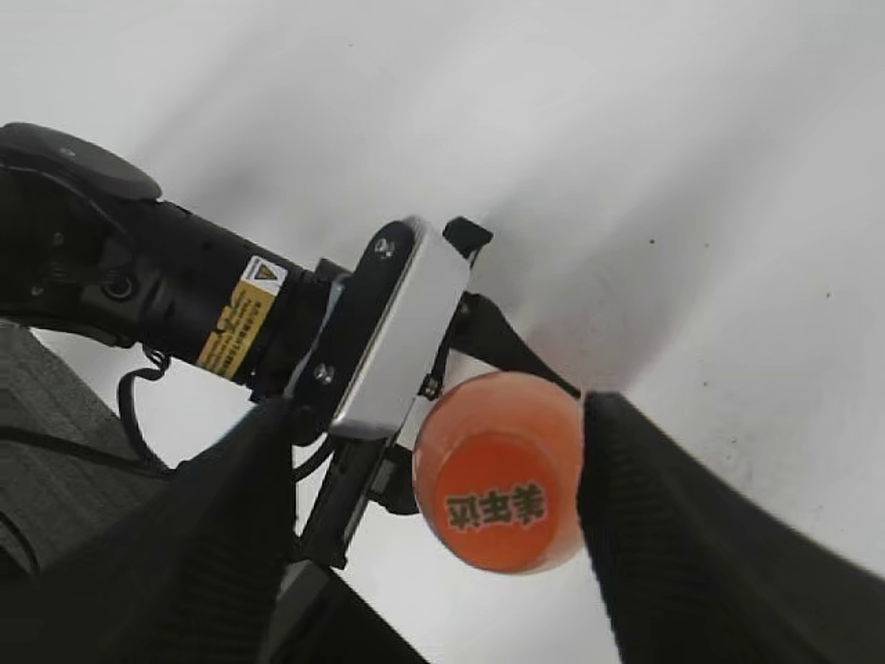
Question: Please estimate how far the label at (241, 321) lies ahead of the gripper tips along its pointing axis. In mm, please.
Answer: 134

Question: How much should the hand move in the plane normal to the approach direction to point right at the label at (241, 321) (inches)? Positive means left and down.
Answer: 2.9, 1.5

